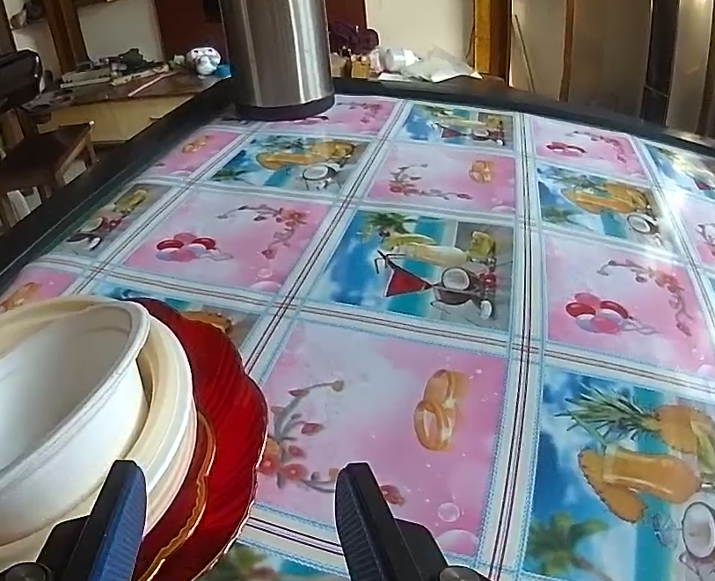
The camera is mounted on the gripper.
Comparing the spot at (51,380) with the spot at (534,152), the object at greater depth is the spot at (534,152).
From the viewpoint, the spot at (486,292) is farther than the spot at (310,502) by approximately 0.120 m.
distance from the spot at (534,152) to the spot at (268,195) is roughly 0.283 m
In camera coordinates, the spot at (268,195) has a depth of 0.459 m.
